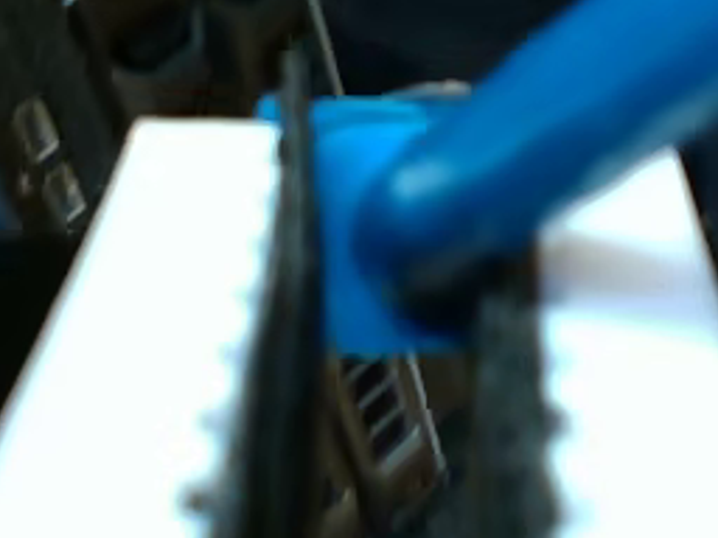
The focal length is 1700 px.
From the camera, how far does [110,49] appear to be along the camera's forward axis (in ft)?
1.16

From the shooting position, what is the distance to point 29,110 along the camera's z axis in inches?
13.80

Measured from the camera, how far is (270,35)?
0.38m

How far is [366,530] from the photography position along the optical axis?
1.645 ft

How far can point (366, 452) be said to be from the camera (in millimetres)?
484

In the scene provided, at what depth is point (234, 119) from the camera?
1.262 feet

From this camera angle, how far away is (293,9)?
14.98 inches
